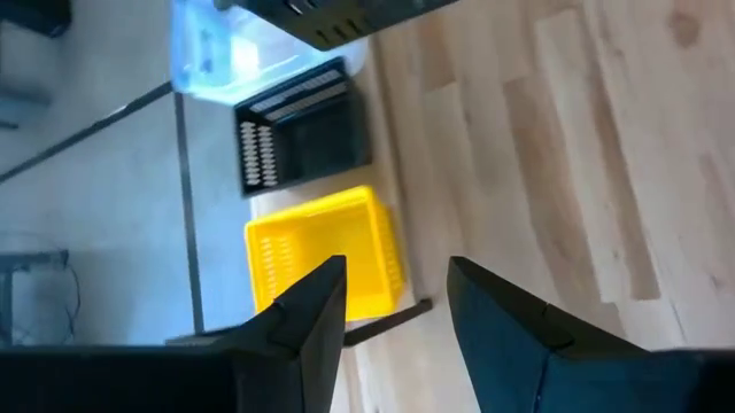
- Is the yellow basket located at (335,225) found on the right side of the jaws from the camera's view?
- nope
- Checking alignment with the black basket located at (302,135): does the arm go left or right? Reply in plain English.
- To line up with the black basket located at (302,135), the gripper must shift left.
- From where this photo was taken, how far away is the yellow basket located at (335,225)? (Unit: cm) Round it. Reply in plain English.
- The distance between the lens and the yellow basket located at (335,225) is 44 cm.
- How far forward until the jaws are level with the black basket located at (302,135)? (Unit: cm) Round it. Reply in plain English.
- In the pointing direction, the distance still to close between the jaws and the black basket located at (302,135) is 40 cm.
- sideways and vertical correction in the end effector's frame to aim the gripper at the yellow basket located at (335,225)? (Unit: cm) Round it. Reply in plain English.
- Aligning the claw with the yellow basket located at (335,225) in gripper coordinates takes 5 cm to the left and 11 cm down.
